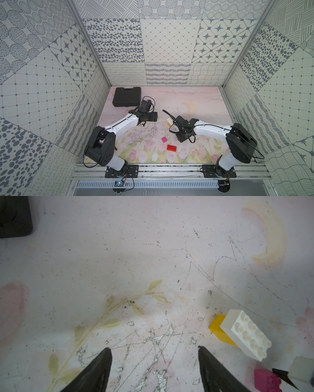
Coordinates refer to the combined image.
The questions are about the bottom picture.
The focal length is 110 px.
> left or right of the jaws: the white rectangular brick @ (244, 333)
The answer is right.
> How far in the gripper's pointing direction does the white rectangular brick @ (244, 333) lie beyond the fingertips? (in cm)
Around 4.3 centimetres to go.
